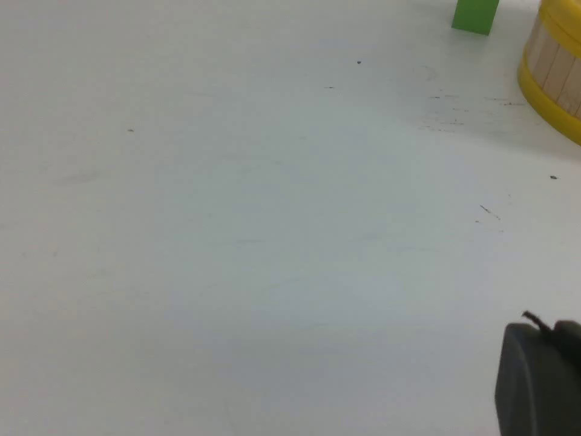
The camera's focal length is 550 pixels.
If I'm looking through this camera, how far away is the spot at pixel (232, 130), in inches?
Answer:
14.0 in.
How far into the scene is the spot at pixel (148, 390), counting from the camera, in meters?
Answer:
0.222 m.
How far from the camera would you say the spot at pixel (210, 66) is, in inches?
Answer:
16.4 in.
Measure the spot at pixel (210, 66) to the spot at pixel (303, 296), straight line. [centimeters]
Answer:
22.8 cm.
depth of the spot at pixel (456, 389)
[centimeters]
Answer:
22.7 cm.
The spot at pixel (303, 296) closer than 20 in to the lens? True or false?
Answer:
True.
